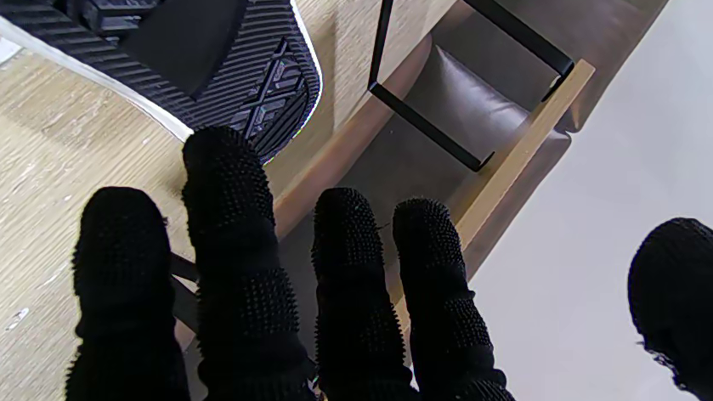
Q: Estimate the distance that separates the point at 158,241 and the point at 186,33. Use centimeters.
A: 5.7
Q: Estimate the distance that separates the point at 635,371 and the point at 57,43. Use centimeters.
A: 57.5
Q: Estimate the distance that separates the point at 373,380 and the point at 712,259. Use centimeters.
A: 7.0
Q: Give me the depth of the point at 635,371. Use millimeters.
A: 490
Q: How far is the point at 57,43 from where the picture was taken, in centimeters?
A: 9.4
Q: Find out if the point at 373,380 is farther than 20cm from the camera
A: No.
